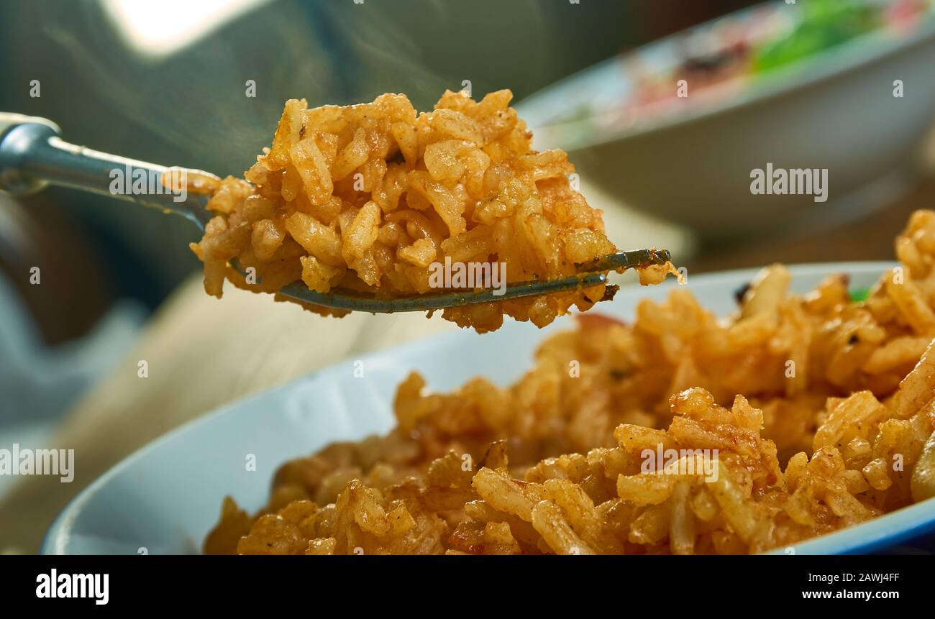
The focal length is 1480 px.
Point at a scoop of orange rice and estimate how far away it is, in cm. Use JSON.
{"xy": [406, 205], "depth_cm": 22.5}
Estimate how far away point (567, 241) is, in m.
0.213
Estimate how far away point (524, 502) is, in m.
0.207
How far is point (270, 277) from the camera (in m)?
0.228
